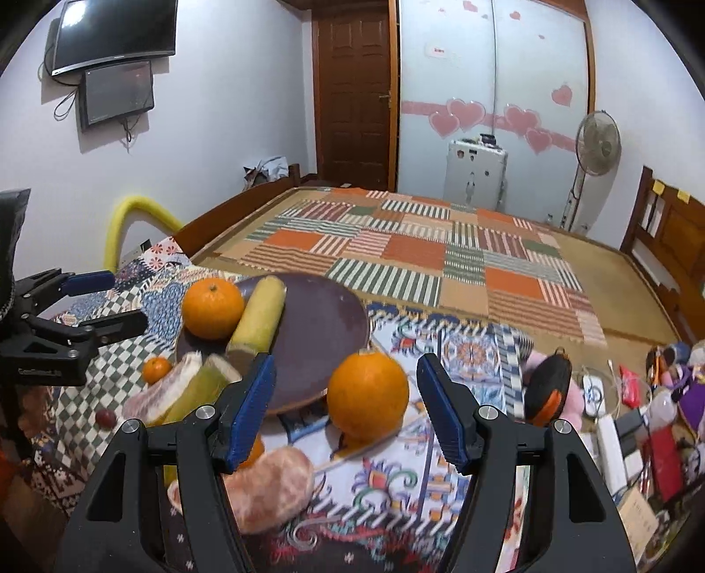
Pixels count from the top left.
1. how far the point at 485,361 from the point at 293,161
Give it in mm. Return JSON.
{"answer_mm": 2601}
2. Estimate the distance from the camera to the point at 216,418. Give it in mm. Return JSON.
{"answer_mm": 67}
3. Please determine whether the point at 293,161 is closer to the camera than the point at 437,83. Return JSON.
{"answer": false}
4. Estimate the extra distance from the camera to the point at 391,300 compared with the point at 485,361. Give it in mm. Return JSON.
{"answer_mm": 368}
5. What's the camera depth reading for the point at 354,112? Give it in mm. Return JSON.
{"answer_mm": 2190}
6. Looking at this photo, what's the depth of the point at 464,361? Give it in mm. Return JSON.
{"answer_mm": 239}
